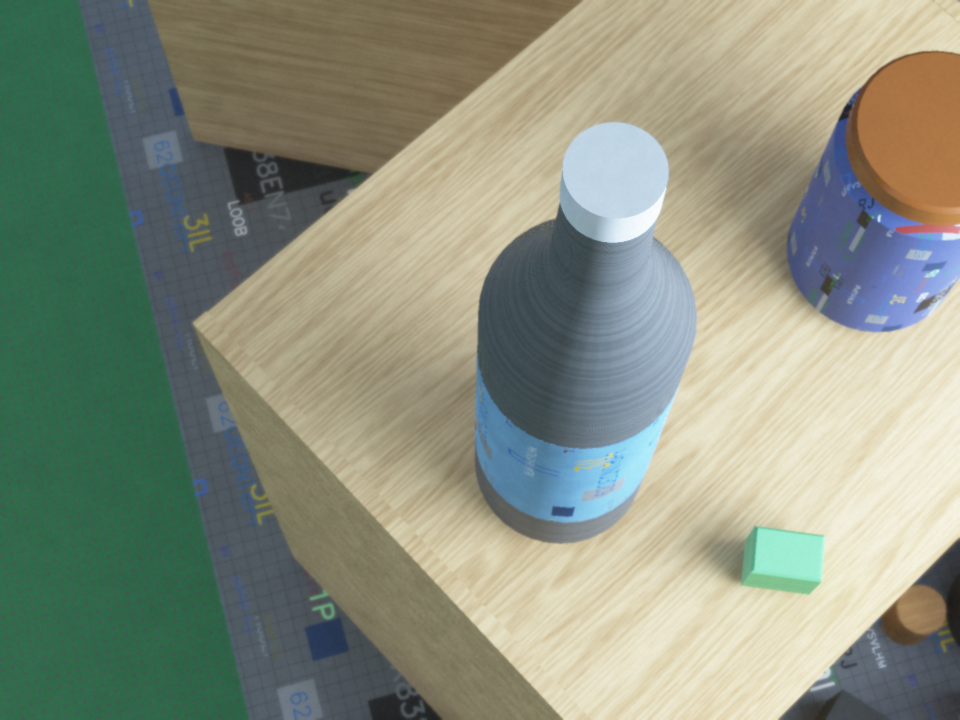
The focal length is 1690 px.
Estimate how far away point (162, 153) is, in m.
1.350
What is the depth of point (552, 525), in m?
0.718
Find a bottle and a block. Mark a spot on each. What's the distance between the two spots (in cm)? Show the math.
Bottle: at (581, 345), depth ≈ 54.7 cm
Block: at (783, 560), depth ≈ 71.8 cm
Difference in the image plane ≈ 13.1 cm
Depth difference = 71.8 − 54.7 = 17.1 cm
Total distance = √(difference in the image plane² + depth difference²) = √(13.1² + 17.1²) = 21.5 cm
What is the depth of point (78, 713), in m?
1.807
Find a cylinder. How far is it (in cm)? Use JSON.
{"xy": [914, 615], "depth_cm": 118.5}
